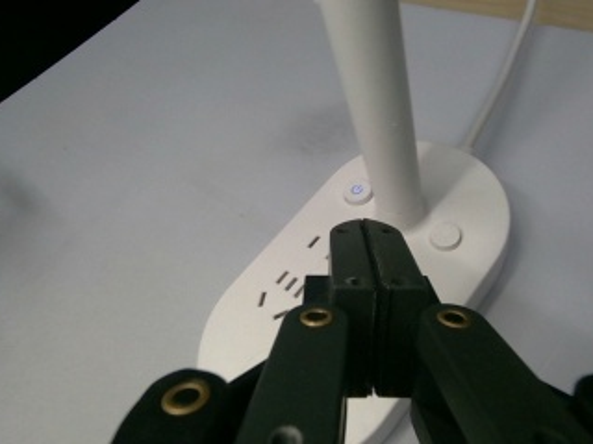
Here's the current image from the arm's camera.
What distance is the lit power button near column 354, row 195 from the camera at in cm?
About 21.0 cm from the camera.
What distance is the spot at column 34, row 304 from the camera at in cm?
About 29.2 cm from the camera.
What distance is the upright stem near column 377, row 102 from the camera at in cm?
About 13.1 cm from the camera.
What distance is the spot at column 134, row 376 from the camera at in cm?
About 23.3 cm from the camera.
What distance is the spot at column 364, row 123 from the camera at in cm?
About 14.0 cm from the camera.
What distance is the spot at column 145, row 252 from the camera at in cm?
About 28.3 cm from the camera.
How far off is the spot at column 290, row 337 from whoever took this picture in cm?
Depth: 6.5 cm.
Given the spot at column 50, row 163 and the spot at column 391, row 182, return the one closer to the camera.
The spot at column 391, row 182 is in front.
